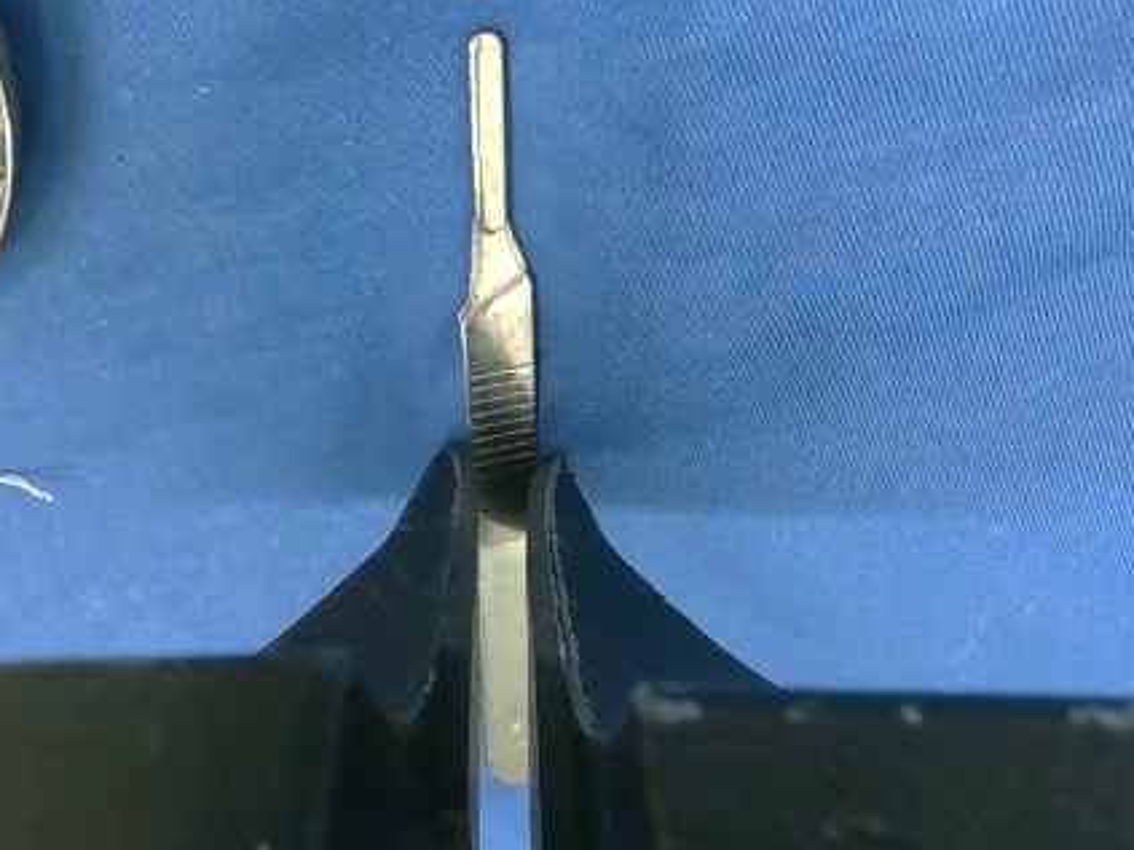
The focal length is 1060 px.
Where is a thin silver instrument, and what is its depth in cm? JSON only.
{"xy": [497, 317], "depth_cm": 12.9}
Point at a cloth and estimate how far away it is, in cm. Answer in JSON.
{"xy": [926, 17], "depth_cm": 11.0}
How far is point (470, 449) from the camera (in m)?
0.140
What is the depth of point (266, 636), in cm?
15.9
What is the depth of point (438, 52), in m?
0.112
